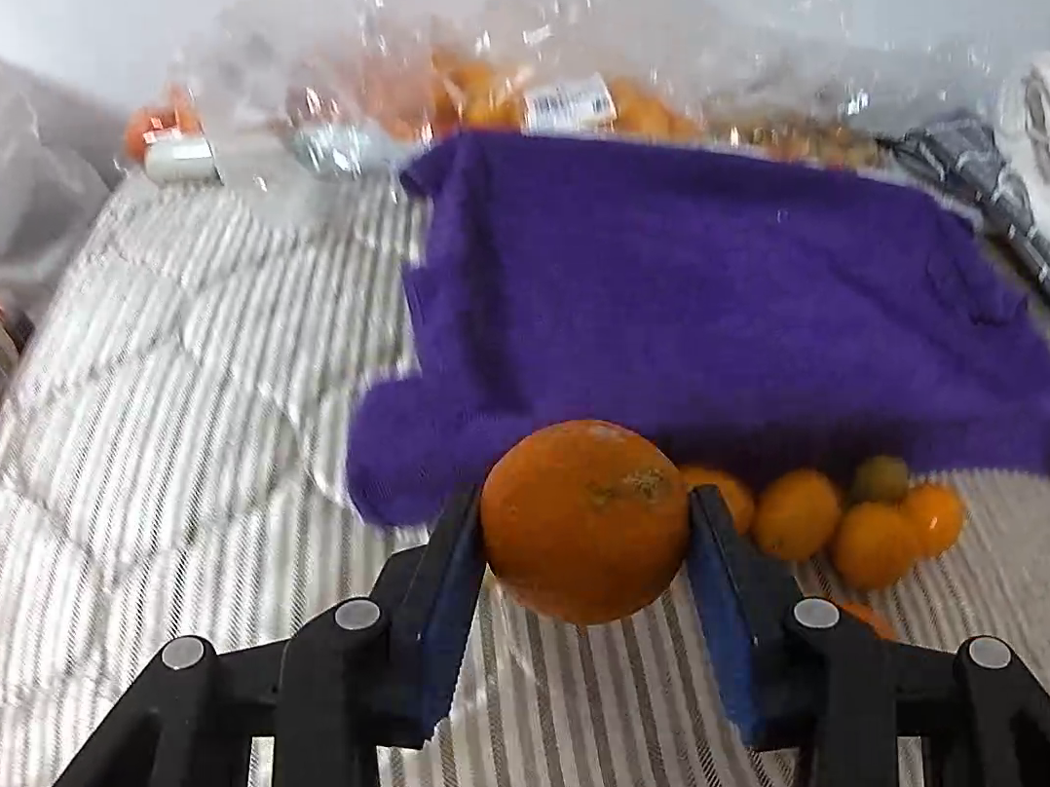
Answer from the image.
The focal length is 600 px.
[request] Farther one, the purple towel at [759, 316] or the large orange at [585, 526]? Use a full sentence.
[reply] Comparing the purple towel at [759, 316] with the large orange at [585, 526], the object at greater depth is the purple towel.
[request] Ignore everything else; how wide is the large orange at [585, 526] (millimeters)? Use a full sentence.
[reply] The width of the large orange at [585, 526] is 38 millimeters.
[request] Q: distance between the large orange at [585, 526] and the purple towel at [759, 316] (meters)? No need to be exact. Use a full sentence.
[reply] The distance separating the large orange at [585, 526] and the purple towel at [759, 316] is roughly 0.22 meters.
